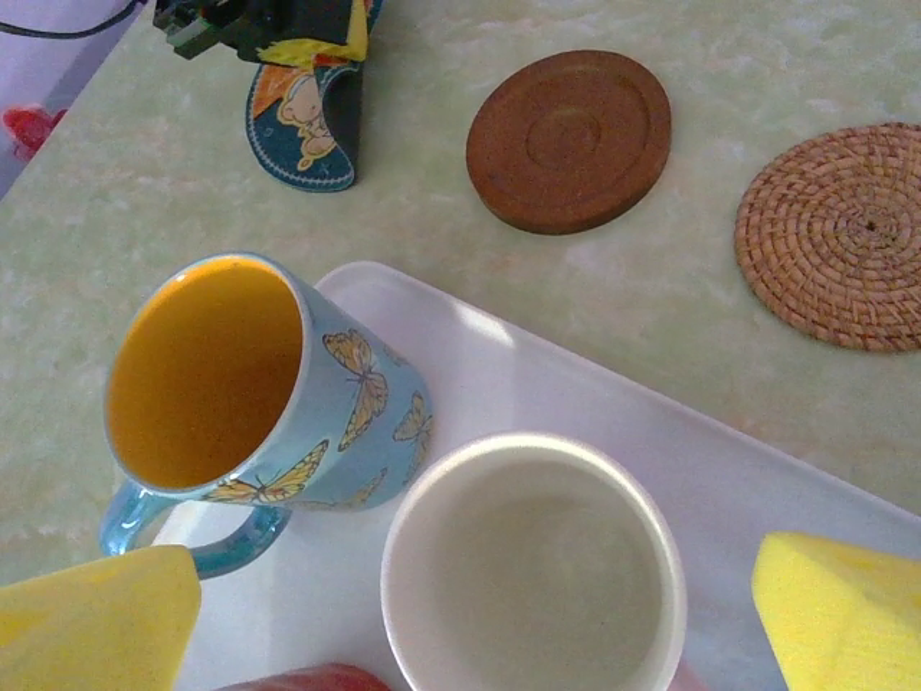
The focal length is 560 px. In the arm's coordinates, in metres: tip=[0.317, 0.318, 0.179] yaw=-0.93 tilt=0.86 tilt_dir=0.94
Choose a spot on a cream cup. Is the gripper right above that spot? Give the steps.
Cream cup: at (533, 562)
Spot straight below the gripper: (597, 566)
Error right in the picture ≈ -0.027 m
Error up in the picture ≈ 0.003 m
Picture right, in the arm's axes = (cos(yaw), sin(yaw)) = (cos(-0.93), sin(-0.93)) = (0.598, -0.802)
Picture up, in the arm's axes = (-sin(yaw), cos(yaw)) = (0.802, 0.598)
Move = error right · picture right + error up · picture up = -0.027 · (0.598, -0.802) + 0.003 · (0.802, 0.598) = (-0.014, 0.023) m
Target = tip + move = (0.317, 0.318) + (-0.014, 0.023) = (0.303, 0.341) m
Length of the move = √((-0.014)² + 0.023²) = 0.027 m
Lined up (within 0.02 m)? 0.027 ≥ 0.02, so no
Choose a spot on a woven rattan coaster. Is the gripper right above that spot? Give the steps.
Woven rattan coaster: at (842, 238)
Spot straight below the gripper: (597, 566)
Error right in the picture ≈ 0.119 m
Error up in the picture ≈ 0.131 m
Picture right, in the arm's axes = (cos(yaw), sin(yaw)) = (cos(-0.93), sin(-0.93)) = (0.598, -0.802)
Picture up, in the arm's axes = (-sin(yaw), cos(yaw)) = (0.802, 0.598)
Move = error right · picture right + error up · picture up = 0.119 · (0.598, -0.802) + 0.131 · (0.802, 0.598) = (0.176, -0.017) m
Target = tip + move = (0.317, 0.318) + (0.176, -0.017) = (0.493, 0.301) m
Length of the move = √(0.176² + (-0.017)²) = 0.177 m
Lined up (within 0.02 m)? 0.177 ≥ 0.02, so no
